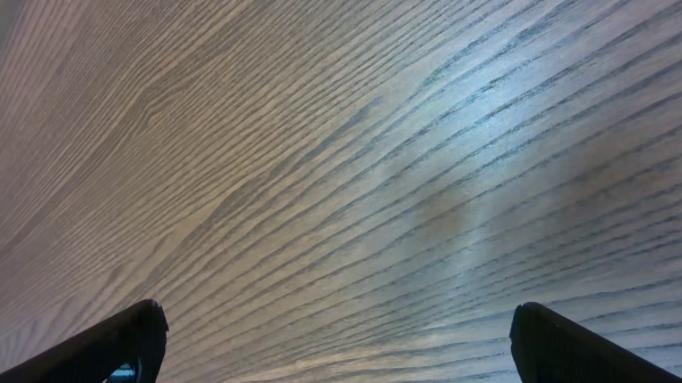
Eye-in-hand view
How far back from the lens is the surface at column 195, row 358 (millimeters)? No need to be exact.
293
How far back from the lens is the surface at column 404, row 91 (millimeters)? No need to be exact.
186
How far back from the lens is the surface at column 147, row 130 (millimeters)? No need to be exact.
278
